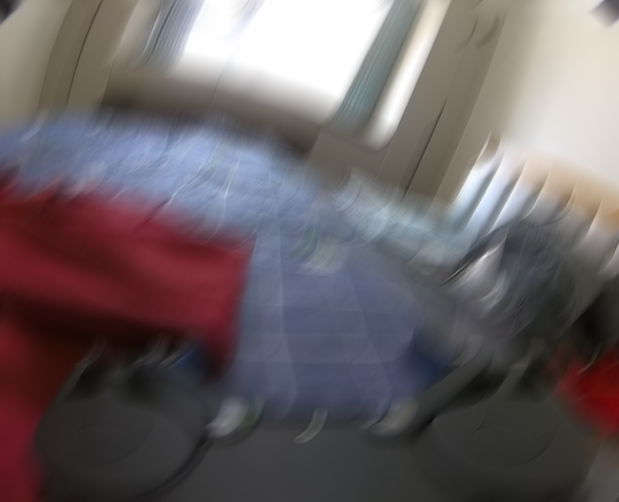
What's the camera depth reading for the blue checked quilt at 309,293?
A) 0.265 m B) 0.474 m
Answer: A) 0.265 m
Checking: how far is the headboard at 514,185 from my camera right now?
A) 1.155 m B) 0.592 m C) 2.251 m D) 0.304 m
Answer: A) 1.155 m
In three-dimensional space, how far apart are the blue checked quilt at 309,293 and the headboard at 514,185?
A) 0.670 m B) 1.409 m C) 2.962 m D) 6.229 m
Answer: B) 1.409 m
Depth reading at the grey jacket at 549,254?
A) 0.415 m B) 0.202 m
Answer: A) 0.415 m
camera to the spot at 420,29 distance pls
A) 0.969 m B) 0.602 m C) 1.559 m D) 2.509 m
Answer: C) 1.559 m
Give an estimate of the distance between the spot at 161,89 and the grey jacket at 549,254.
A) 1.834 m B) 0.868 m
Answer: A) 1.834 m
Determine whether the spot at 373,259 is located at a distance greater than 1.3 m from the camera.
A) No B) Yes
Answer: A) No
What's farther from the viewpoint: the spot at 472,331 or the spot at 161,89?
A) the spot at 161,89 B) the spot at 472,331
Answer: A) the spot at 161,89
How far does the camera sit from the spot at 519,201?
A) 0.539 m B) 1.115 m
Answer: B) 1.115 m
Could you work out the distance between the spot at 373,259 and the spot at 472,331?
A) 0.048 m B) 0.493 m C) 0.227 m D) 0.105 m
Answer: C) 0.227 m
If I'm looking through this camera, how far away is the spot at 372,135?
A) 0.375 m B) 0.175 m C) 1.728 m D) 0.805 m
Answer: C) 1.728 m
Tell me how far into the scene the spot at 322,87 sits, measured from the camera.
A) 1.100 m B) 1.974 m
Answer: B) 1.974 m
